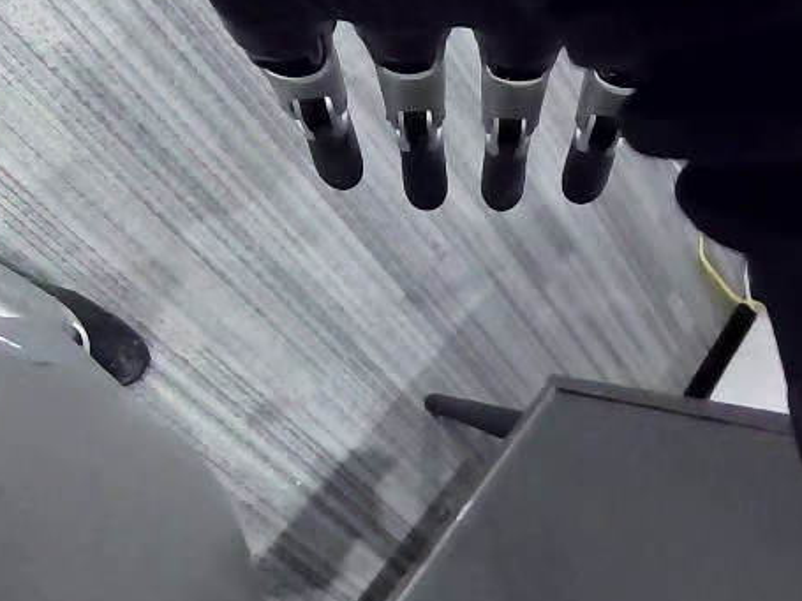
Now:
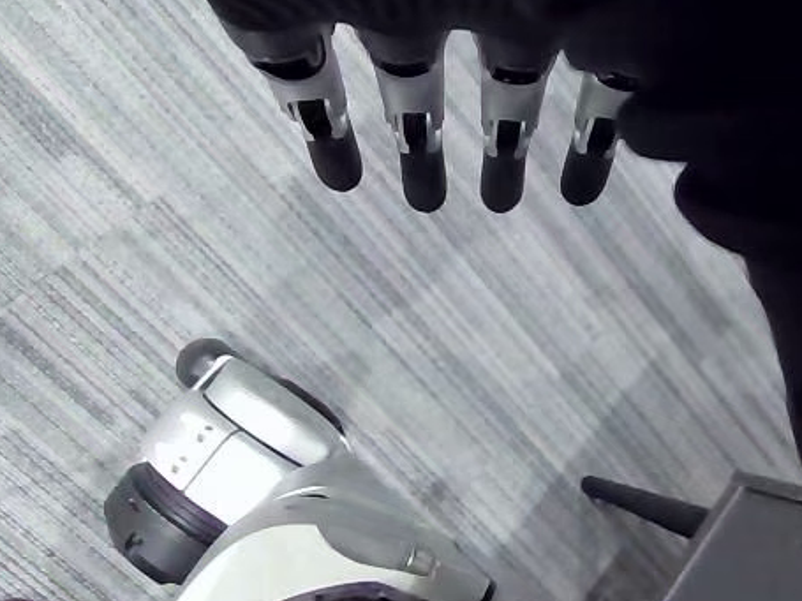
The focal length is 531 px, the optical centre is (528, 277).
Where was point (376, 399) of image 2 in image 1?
[188, 314]
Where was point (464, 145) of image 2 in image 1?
hidden
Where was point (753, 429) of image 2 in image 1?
[596, 349]
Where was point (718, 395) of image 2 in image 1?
[565, 318]
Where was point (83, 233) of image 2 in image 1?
out of view
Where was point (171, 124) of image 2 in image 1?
out of view
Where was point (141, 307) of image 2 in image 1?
out of view
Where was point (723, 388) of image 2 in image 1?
[570, 311]
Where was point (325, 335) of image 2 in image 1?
[117, 240]
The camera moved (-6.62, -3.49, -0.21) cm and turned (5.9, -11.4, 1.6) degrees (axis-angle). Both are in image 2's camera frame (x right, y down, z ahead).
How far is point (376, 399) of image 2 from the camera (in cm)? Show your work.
In image 1: (188, 314)
Lens distortion: small
Corrected for the turn = (188, 314) rotated by (-5.9, 11.4, -1.6) degrees = (320, 371)
Shift in x = 320 − 376 = -56 px
Pixels from centre = 320 − 528 = -208 px
Depth = (focal length × move right − pixels from centre × move ahead) / shift = (531 × (-6.62) − (-208) × (-0.21)) / (-56) = (-3515.22 − 43.68) / (-56) = -3558.9 / (-56) = 63.6 cm
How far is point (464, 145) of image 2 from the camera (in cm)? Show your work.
In image 1: hidden, so can't triangulate
Depth by eye ≈ 68.4 cm
